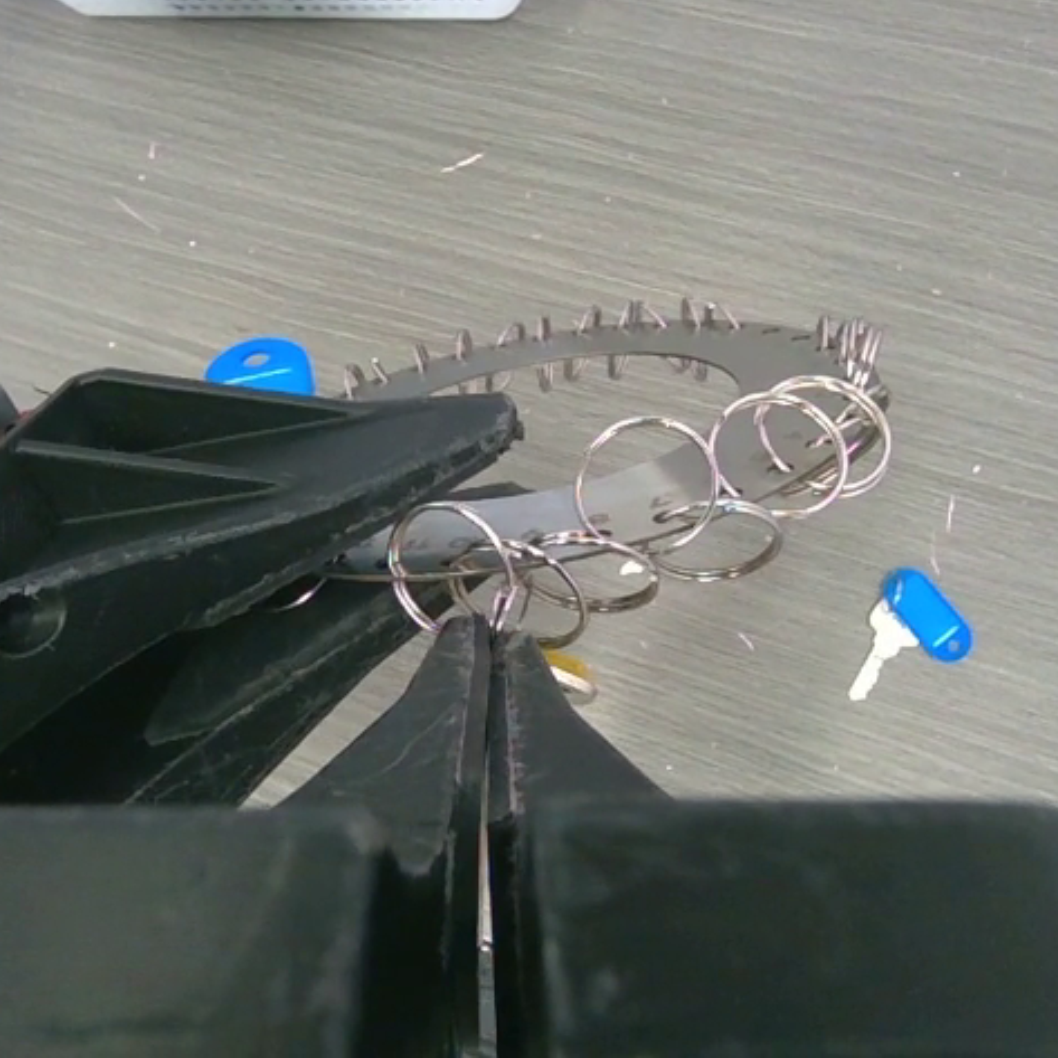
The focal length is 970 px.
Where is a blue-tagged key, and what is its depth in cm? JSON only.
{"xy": [267, 363], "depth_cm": 20.5}
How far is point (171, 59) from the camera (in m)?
0.569
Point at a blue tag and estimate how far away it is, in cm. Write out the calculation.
Pixel: (920, 605)
Opposite edges: (893, 574), (962, 656)
Size in the image = sqrt((962 - 893)**2 + (656 - 574)**2) = 107 px
Actual size ~ 4.9 cm
Distance from the camera = focal length * actual size / size in the image = 970 * 4.9 / 107 = 44.4 cm
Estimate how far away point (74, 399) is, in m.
0.168
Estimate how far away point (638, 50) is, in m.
0.525
